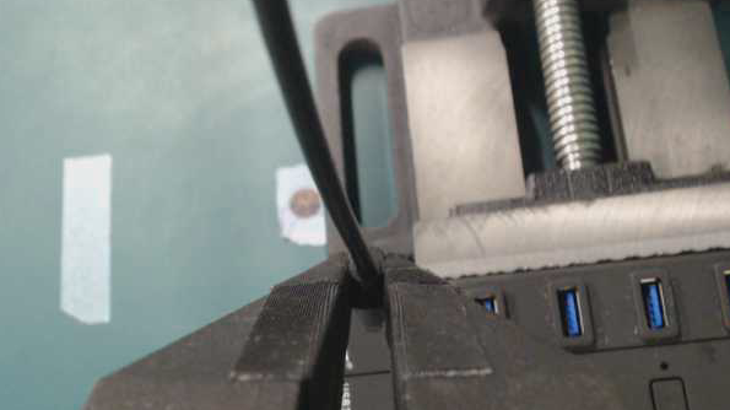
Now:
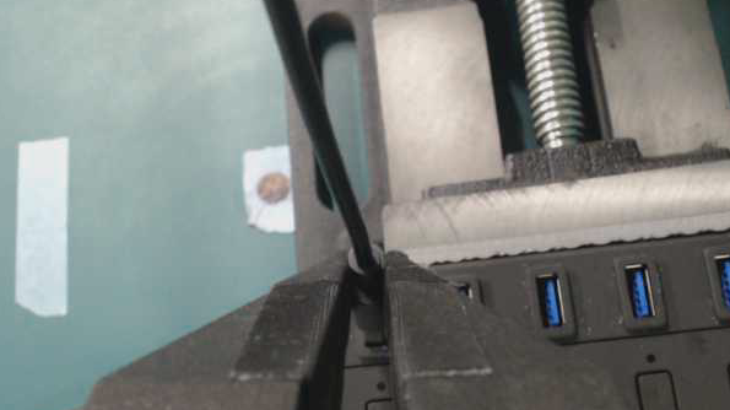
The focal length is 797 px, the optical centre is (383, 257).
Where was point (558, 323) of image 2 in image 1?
[578, 333]
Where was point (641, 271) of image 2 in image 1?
[655, 285]
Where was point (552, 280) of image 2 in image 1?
[572, 293]
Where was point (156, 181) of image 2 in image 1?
[194, 196]
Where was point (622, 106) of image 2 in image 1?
[637, 129]
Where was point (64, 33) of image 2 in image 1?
[107, 56]
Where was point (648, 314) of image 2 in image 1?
[661, 325]
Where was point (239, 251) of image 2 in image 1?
[273, 263]
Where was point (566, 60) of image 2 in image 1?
[584, 87]
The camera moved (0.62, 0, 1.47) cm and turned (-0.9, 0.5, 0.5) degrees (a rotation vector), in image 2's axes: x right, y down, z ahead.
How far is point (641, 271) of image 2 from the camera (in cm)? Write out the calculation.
Match in image 1: (655, 285)
Lens distortion: small
With the camera's turn undone = (655, 285) rotated by (0.9, -0.5, -0.5) degrees = (647, 270)
Shift in x = 647 - 641 = 6 px, too small to triangulate
Depth by eye: about 18.9 cm
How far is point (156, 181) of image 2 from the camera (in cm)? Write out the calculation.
Match in image 1: (194, 196)
Lens distortion: small
With the camera's turn undone = (194, 196) rotated by (0.9, -0.5, -0.5) degrees = (186, 185)
Shift in x = 186 - 156 = 30 px
Pixels from centre = 186 - 383 = -197 px
Depth = (focal length * move right - pixels from centre * move ahead) / shift = (797 * 0.62 - (-197) * 1.47) / 30 = (494.14 - (-289.59)) / 30 = 783.73 / 30 = 26.1 cm
